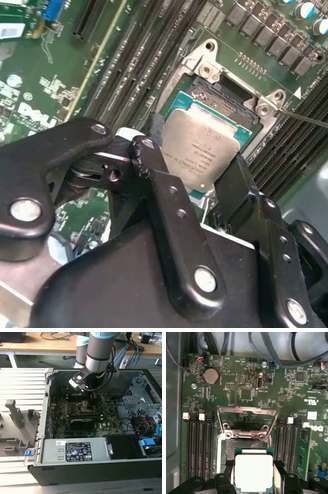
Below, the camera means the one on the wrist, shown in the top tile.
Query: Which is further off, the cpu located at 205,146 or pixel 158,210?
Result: The cpu located at 205,146.
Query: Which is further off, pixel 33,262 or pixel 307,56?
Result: Pixel 307,56.
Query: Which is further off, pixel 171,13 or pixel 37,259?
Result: Pixel 171,13.
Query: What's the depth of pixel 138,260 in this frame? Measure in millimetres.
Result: 66 millimetres.
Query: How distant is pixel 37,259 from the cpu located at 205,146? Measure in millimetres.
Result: 101 millimetres.
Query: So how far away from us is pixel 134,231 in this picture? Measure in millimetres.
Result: 74 millimetres.
